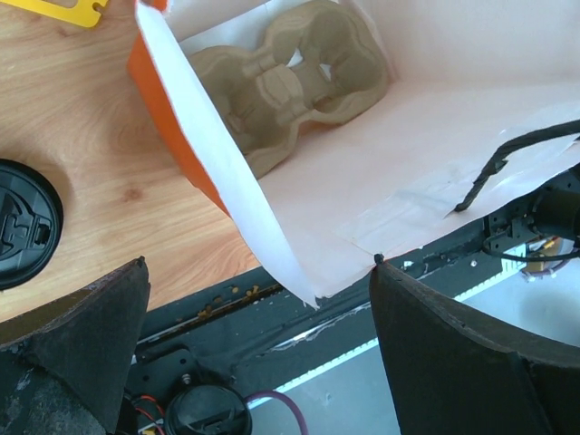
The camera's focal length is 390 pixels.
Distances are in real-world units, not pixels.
The distance separating the spot at column 384, row 131 and the spot at column 135, row 411 is roughly 350mm.
Measured from the camera, the spot at column 140, row 367 is 385mm away.
The depth of the spot at column 158, row 375 is 395mm.
The camera is separated from the spot at column 135, row 411 by 375mm.
From the lens, the spot at column 148, row 352 is about 390mm away.
From where the picture was taken, the spot at column 374, row 410 is about 539mm away.
The depth of the spot at column 357, row 96 is 356mm.
